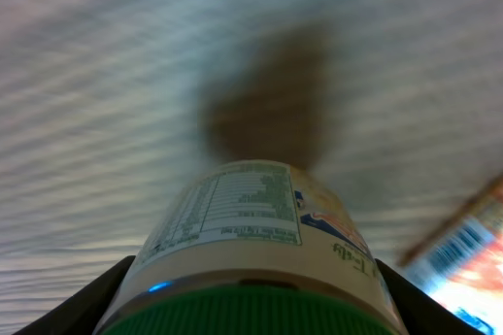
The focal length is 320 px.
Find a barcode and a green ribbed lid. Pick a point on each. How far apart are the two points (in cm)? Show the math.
Barcode: at (469, 239), depth: about 14.4 cm
Green ribbed lid: at (253, 310), depth: about 5.3 cm
Offset in the image plane: about 9.9 cm
Depth offset = 14.4 - 5.3 = 9.1 cm
Distance = sqrt(offset in the image plane^2 + depth offset^2) = sqrt(9.9^2 + 9.1^2) = 13.4 cm
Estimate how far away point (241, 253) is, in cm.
6.4
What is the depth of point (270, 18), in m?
0.124
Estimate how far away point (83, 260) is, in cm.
17.7
